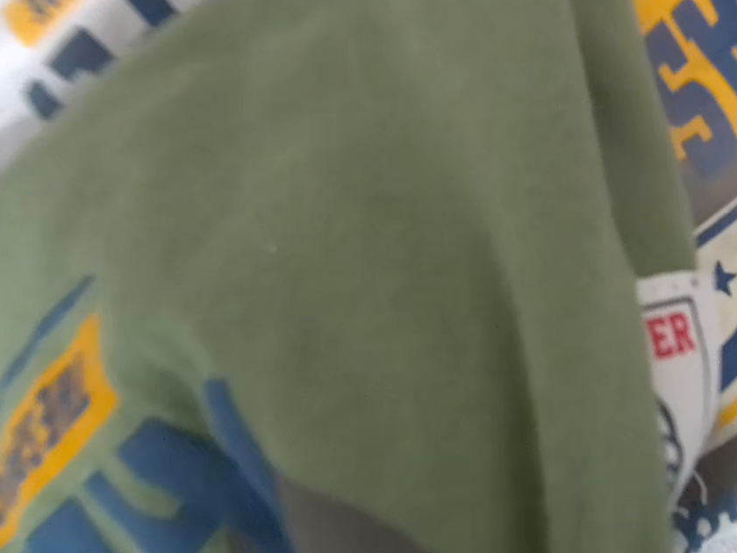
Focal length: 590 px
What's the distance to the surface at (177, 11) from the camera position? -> Estimated at 142 mm.
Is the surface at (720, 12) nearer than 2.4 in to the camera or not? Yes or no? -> no
